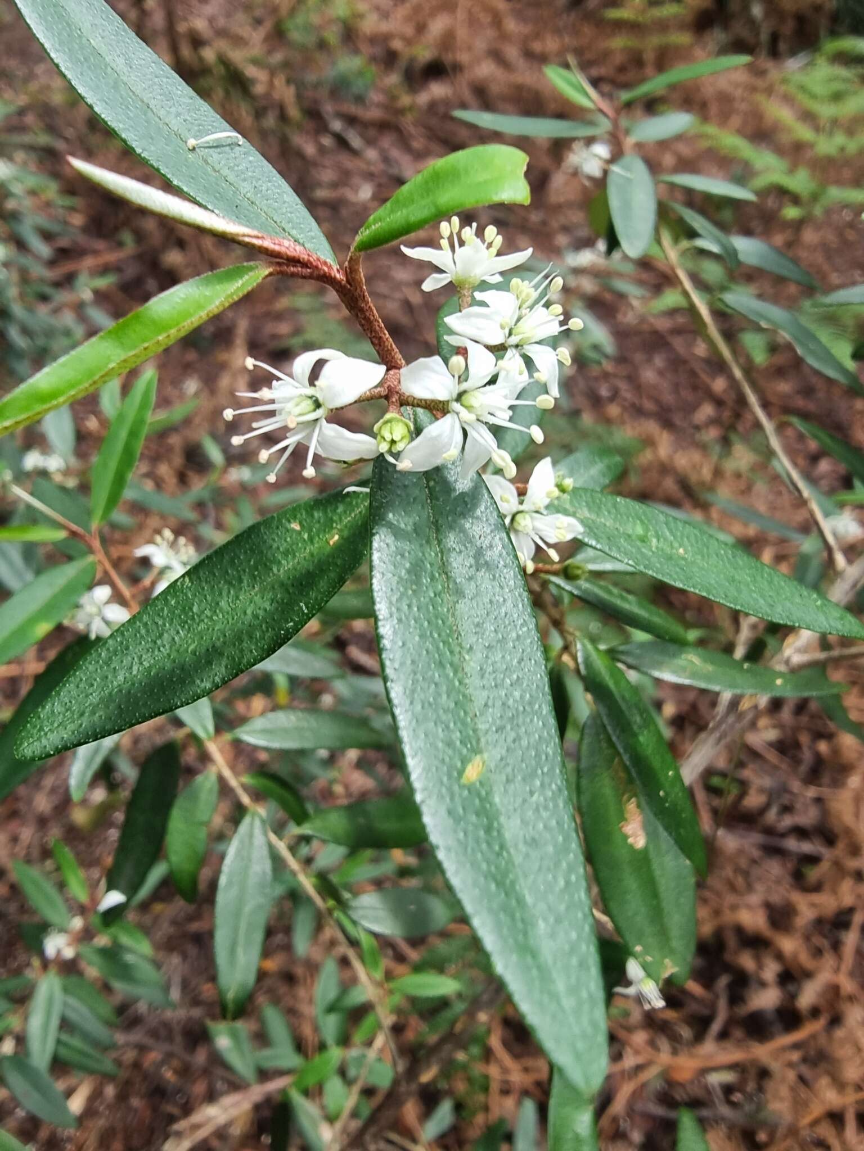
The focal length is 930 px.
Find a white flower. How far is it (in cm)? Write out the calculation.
Pixel: (313, 408)
Endpoints: (235, 445), (385, 371)
Span in the image = sqrt((385 - 235)^2 + (445 - 371)^2) = 167 px
Physical span ≈ 1.4 cm
Distance = focal length * physical span / span in the image = 930 * 1.4 / 167 = 7.8 cm
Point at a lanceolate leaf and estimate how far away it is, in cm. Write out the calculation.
Pixel: (487, 746)
Endpoints: (381, 461), (589, 1091)
Span in the image = sqrt((589 - 381)^2 + (1091 - 461)^2) = 663 px
Physical span ≈ 4.9 cm
Distance = focal length * physical span / span in the image = 930 * 4.9 / 663 = 6.9 cm
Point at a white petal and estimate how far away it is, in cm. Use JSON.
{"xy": [347, 380], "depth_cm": 7.5}
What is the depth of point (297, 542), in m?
0.083
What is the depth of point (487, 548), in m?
0.078
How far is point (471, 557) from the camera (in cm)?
7.7
